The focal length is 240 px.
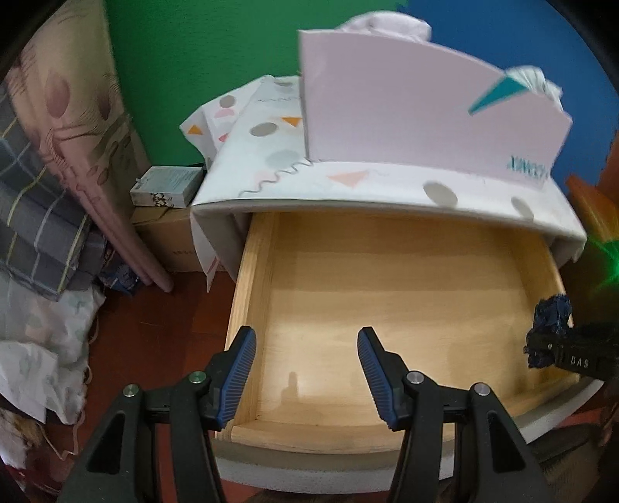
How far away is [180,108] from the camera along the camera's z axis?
423mm

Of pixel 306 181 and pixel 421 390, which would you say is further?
pixel 306 181

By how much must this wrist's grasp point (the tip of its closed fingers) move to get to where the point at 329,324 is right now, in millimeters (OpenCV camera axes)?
(27, 29, 126)

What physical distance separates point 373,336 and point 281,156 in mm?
171

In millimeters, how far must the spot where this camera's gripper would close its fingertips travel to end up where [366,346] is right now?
41

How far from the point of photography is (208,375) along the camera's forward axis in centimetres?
7.5

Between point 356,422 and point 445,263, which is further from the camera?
point 445,263

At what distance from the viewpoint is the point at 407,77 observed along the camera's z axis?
4.62 inches

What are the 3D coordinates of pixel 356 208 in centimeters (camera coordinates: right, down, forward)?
(3.7, -4.1, 16.6)

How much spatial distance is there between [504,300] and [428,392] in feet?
1.001

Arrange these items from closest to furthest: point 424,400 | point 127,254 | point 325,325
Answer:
point 424,400 → point 325,325 → point 127,254

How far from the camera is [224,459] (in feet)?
0.336

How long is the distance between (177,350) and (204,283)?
214 millimetres

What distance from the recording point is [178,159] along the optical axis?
54.3 cm

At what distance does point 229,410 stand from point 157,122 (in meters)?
0.658

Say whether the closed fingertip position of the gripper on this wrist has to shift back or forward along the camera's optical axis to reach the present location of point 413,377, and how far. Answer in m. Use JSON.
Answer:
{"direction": "back", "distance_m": 0.059}

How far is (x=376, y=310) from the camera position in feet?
0.858

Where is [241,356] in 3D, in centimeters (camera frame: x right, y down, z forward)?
(-2.7, 3.7, 9.1)

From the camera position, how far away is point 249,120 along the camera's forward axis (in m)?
0.244

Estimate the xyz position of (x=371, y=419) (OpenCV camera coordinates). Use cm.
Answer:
(6.6, 15.5, 19.8)

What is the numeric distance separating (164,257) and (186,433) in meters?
0.682

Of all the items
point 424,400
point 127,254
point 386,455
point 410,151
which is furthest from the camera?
point 127,254

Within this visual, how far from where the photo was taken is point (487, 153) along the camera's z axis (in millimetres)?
156

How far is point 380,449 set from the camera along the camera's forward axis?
4.99 inches

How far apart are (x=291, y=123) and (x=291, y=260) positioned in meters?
0.168

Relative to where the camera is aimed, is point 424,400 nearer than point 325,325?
Yes

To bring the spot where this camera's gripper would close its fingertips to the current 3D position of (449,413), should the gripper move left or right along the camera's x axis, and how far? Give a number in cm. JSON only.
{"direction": "right", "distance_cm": 5.0}
